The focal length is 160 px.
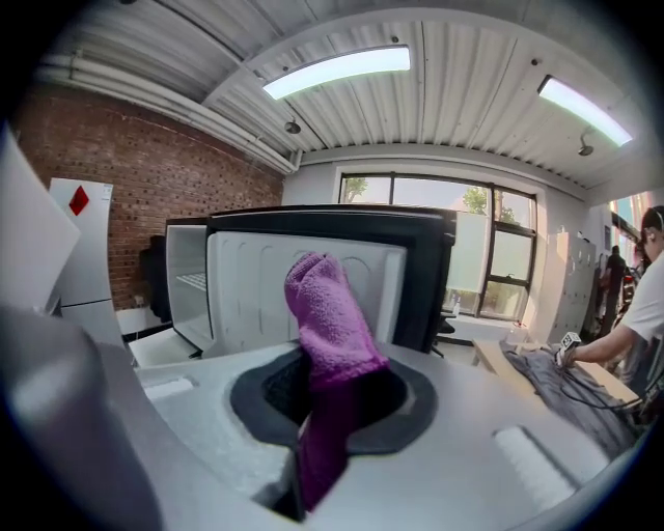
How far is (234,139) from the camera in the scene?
1480 mm

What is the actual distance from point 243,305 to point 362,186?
2761 mm

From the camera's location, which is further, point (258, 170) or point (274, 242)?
point (258, 170)

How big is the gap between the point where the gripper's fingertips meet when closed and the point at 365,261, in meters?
0.071

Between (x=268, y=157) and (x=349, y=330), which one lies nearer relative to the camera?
(x=349, y=330)

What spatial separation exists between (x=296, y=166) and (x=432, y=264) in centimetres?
292.6

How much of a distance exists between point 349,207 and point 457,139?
257.9 centimetres

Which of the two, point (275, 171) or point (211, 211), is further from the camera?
point (275, 171)

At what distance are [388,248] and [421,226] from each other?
3.2 centimetres

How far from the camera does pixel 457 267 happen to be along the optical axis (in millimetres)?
2067

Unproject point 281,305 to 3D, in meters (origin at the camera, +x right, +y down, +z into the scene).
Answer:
(-0.067, 0.054, 0.187)

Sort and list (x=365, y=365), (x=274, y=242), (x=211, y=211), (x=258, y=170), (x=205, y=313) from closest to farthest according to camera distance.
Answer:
(x=365, y=365), (x=274, y=242), (x=205, y=313), (x=211, y=211), (x=258, y=170)

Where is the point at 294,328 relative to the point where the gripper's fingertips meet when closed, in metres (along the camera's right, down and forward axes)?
(-0.043, 0.028, 0.075)

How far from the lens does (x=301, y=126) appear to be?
172.9 cm

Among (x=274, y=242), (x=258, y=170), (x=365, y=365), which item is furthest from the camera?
(x=258, y=170)

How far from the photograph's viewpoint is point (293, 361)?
7.3 centimetres

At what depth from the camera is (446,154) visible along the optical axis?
163.2cm

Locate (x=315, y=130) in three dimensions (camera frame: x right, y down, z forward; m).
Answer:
(-0.265, -1.873, 1.815)

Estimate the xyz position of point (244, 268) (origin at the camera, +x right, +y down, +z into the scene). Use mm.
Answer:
(-142, 8, 227)

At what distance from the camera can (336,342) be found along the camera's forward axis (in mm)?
79

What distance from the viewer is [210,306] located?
26.8 centimetres

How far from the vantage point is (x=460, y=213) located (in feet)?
6.462

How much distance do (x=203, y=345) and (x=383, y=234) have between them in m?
0.653

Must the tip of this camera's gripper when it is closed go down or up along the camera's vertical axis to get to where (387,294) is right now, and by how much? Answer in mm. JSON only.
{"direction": "up", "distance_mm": 28}

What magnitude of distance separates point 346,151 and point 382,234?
269.2cm

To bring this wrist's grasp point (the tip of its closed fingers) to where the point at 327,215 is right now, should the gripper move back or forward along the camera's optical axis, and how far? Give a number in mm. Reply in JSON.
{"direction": "forward", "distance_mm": 38}

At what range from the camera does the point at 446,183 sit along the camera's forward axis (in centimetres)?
200.2
